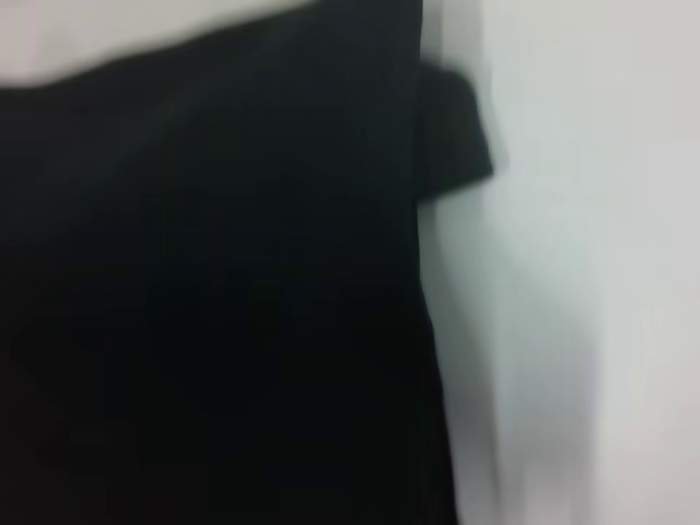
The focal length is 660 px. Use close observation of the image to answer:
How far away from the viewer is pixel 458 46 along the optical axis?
0.28 meters

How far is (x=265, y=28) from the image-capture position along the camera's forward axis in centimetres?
32.7

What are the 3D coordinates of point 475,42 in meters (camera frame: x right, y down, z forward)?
(0.050, -0.093, 0.280)

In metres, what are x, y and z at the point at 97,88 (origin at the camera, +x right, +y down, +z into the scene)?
(-0.140, -0.096, 0.362)

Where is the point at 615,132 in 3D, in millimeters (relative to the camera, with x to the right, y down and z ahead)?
(96, -49, 248)

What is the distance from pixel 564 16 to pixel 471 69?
1.59 inches

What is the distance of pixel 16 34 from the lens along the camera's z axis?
0.40 m

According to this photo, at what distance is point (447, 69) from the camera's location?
282 mm

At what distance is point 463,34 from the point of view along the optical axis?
283 millimetres

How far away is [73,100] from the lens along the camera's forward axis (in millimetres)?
367

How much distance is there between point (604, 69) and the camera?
25.5cm

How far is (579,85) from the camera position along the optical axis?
25.8 cm

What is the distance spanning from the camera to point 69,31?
382 millimetres
